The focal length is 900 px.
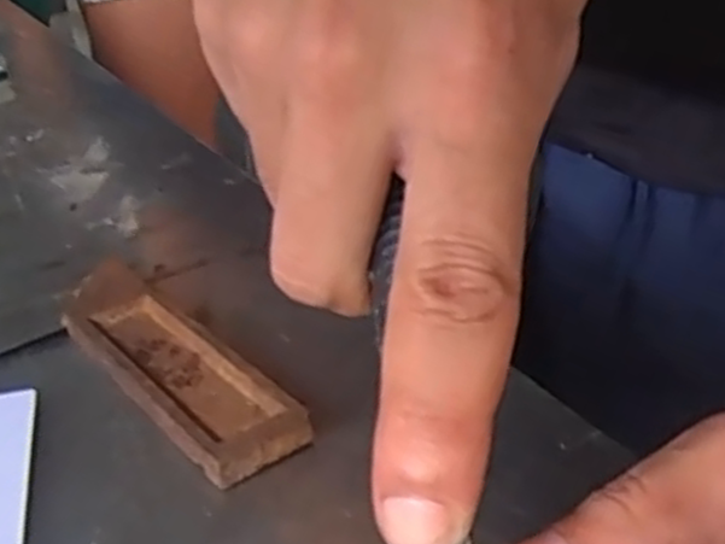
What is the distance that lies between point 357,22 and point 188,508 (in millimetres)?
112

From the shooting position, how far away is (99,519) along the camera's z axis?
19.5 centimetres

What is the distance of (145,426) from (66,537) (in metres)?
0.039

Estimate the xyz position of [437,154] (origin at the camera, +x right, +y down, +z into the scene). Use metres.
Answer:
(0.013, -0.020, 0.155)

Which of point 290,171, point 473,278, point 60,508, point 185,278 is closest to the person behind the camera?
point 473,278

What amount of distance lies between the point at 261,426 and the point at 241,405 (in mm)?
11

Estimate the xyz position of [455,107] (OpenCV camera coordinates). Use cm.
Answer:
(1.6, -2.8, 15.4)

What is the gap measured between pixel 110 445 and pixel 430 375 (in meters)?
0.103

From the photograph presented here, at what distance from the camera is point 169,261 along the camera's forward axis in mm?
303

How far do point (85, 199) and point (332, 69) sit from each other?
0.218 m

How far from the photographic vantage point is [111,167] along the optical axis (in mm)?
375

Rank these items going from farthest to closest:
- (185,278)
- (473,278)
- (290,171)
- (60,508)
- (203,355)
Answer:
1. (185,278)
2. (203,355)
3. (60,508)
4. (290,171)
5. (473,278)

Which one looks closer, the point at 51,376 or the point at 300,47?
the point at 300,47

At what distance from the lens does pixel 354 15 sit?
0.156 m

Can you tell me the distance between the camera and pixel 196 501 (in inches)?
7.94

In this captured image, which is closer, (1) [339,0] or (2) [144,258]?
(1) [339,0]

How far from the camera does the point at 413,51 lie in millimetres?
155

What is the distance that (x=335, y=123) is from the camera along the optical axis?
0.534 feet

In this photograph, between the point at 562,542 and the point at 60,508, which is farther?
the point at 60,508

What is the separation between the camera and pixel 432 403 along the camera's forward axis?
0.487ft

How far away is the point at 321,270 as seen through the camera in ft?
0.584

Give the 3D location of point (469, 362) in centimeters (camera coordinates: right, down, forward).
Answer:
(1.8, 1.5, 15.0)

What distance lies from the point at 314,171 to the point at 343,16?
0.096 ft
